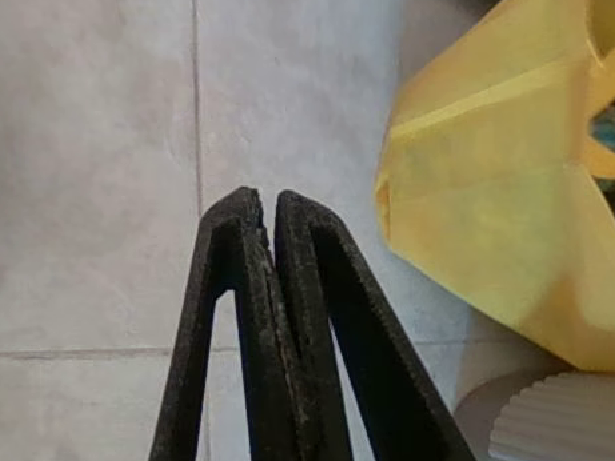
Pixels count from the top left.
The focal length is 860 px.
Input: How far from the camera would you say the spot at 352,145 is? In metres, please. Leave out the unit.
Output: 0.755
Input: In terms of distance to the camera, which is greater: the spot at 163,279 or the spot at 558,8?
Output: spot at 163,279
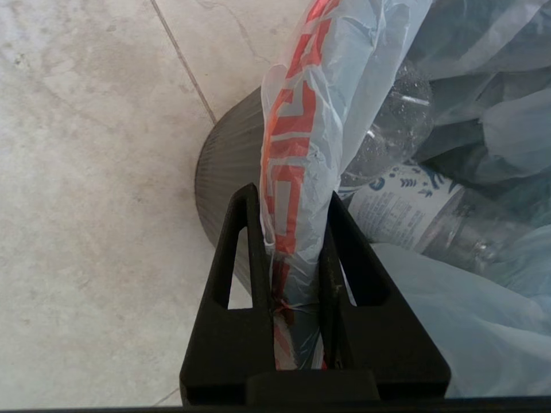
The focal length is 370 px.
Input: How far from the camera would you say the spot at 58,166 is? In metres, please. Leave out the unit.
Output: 0.333
